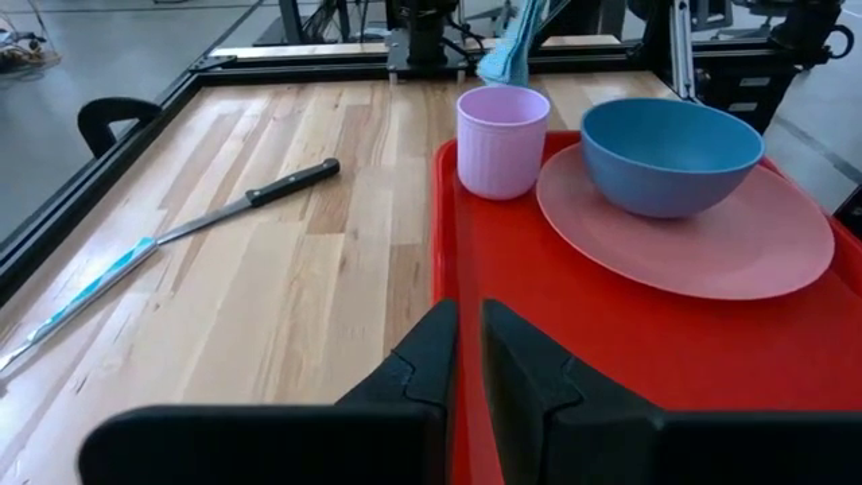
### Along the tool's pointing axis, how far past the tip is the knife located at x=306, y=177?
Around 37.7 centimetres to go.

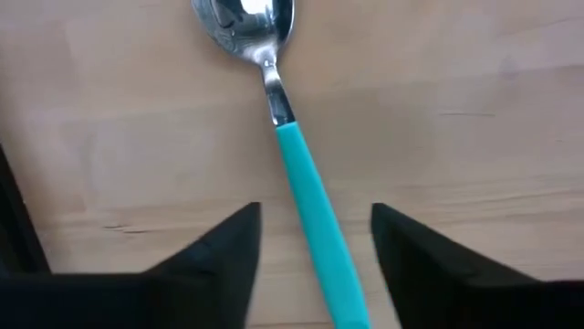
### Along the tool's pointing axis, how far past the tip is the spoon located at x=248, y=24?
Around 3.1 centimetres to go.

